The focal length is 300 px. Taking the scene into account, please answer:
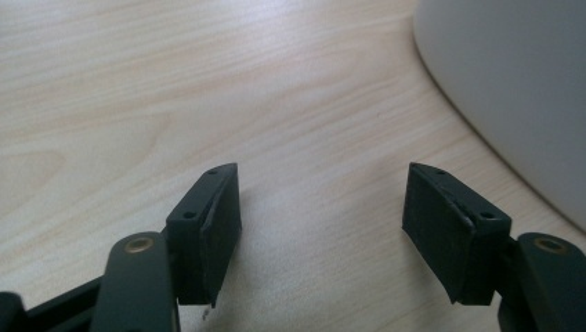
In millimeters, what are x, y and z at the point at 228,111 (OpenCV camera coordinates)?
(-33, -28, 156)

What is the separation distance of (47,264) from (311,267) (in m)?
0.11

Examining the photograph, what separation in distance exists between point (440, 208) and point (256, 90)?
11.4 centimetres

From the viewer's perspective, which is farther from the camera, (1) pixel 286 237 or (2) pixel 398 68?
(2) pixel 398 68

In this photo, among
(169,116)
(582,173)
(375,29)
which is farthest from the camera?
(375,29)

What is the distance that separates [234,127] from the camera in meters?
0.15

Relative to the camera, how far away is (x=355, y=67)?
17.3cm

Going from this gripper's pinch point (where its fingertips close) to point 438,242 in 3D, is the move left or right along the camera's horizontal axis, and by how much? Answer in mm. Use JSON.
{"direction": "right", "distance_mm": 30}

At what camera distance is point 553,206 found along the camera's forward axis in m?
0.14

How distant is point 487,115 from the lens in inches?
5.68

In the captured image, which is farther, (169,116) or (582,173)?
(169,116)

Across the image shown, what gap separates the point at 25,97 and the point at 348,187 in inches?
6.75

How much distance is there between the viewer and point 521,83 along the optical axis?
12.5 centimetres

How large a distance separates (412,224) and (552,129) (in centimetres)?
7.8

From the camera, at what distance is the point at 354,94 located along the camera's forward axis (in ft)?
0.54

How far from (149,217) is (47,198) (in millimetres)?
47

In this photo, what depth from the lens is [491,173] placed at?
0.15 m

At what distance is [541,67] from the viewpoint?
4.58 inches

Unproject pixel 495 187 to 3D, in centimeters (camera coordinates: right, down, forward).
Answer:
(9.7, 1.0, 14.2)

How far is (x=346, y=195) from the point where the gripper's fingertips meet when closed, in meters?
0.03

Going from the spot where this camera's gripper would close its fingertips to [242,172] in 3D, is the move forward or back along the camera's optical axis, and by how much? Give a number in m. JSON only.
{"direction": "forward", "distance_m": 0.027}

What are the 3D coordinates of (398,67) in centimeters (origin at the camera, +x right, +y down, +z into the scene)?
(6.1, -5.8, 17.4)

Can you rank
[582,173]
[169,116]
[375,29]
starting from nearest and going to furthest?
[582,173], [169,116], [375,29]

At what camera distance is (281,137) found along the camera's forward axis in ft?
0.49

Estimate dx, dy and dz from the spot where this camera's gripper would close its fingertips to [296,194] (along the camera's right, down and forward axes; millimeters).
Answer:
(-8, 5, 23)

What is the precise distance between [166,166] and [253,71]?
0.07 meters

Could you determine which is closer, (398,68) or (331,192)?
(331,192)
